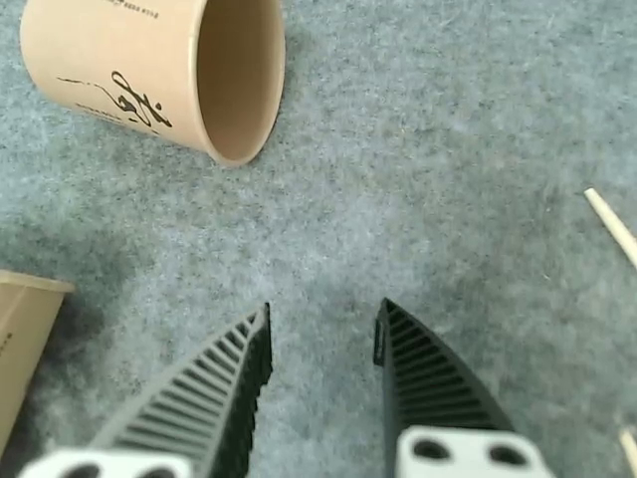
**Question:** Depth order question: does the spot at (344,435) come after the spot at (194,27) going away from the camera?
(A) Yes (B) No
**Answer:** (A)

